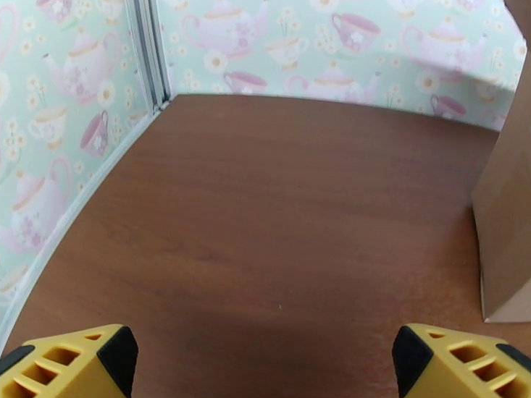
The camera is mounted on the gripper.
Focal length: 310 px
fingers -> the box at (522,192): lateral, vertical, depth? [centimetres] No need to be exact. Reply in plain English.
Approximately 18 centimeters to the right, 1 centimeter up and 8 centimeters forward.
